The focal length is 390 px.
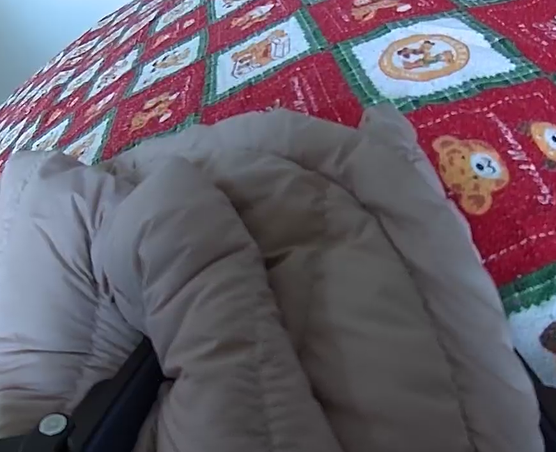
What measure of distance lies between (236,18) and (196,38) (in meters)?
0.05

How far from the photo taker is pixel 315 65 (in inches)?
9.02

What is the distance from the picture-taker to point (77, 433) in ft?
0.22

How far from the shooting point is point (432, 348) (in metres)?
0.07

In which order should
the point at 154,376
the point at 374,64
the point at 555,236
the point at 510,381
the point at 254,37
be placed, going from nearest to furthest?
the point at 510,381
the point at 154,376
the point at 555,236
the point at 374,64
the point at 254,37

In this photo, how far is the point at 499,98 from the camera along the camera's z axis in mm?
153

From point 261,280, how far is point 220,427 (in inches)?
1.23

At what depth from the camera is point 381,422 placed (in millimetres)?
64

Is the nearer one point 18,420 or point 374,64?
point 18,420

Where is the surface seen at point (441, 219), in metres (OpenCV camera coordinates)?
(0.038, -0.002, 0.085)

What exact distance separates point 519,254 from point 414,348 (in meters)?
0.07

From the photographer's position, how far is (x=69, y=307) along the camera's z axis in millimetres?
96

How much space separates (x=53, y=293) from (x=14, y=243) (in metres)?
0.02

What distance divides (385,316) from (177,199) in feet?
0.17

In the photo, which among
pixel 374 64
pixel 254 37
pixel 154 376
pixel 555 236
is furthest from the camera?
pixel 254 37

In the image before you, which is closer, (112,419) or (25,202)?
(112,419)

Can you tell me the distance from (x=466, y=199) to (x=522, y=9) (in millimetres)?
170

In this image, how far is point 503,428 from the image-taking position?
0.06 metres

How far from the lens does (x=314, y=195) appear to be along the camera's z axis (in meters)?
0.10

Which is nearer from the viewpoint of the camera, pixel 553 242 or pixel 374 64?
pixel 553 242

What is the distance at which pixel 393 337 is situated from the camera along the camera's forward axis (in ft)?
0.23

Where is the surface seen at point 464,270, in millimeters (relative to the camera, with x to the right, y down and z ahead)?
(40, 10, 77)

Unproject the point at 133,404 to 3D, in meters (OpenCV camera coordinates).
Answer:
(-0.035, 0.040, 0.080)
